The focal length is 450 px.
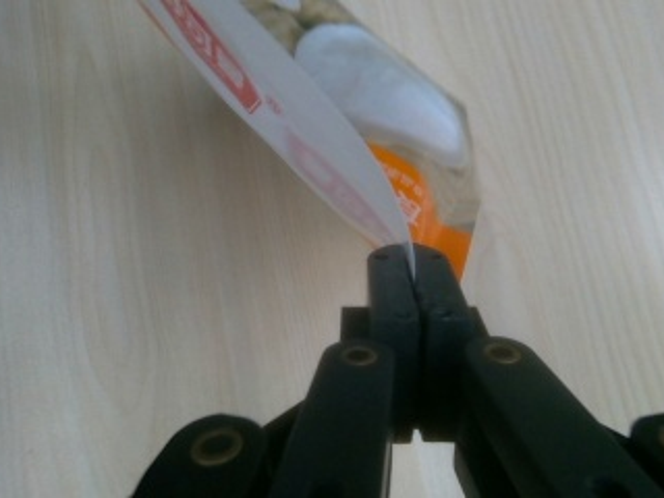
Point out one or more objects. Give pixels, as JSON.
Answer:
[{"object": "packet", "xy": [360, 94]}]

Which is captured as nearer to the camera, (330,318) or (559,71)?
(330,318)

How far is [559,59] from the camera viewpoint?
0.821 feet

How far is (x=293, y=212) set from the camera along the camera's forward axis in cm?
22.7

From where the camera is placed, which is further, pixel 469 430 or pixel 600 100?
pixel 600 100

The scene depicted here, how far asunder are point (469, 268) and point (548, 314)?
1.95 inches

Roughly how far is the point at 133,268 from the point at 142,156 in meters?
0.054

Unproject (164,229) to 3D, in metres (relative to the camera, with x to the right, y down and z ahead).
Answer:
(-0.079, -0.009, 0.220)

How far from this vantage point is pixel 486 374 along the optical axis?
6.7 cm

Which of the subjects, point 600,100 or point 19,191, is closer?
point 19,191

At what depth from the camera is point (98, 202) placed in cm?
21.9

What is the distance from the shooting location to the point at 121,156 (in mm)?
223

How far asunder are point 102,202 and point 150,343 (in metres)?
0.070

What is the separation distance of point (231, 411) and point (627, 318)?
0.700 feet

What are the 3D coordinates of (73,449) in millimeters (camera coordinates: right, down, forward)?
(-114, 89, 206)

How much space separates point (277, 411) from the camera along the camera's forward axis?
0.215 metres

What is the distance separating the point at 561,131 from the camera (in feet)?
0.803

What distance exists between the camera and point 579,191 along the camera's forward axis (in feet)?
0.792
